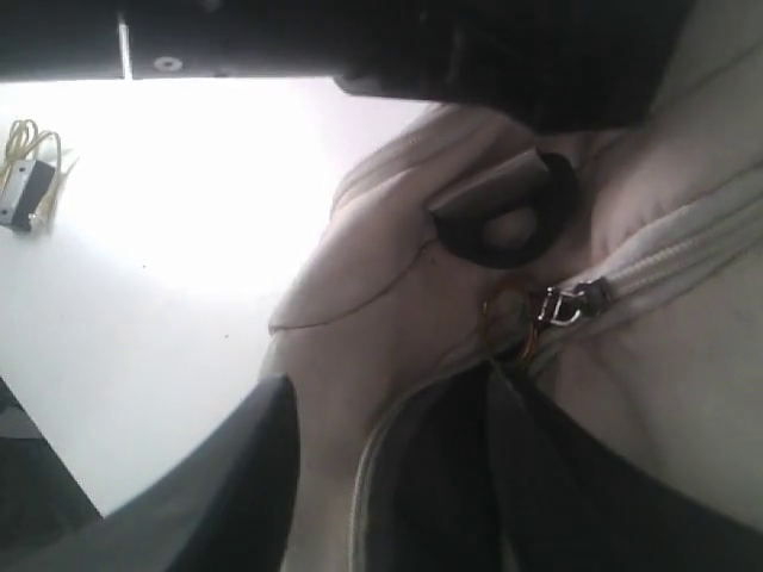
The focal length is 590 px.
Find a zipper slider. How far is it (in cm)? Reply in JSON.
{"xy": [565, 306], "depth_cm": 15.9}
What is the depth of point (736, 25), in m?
0.14
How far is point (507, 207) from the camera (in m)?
0.18
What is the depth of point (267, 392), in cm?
10.8
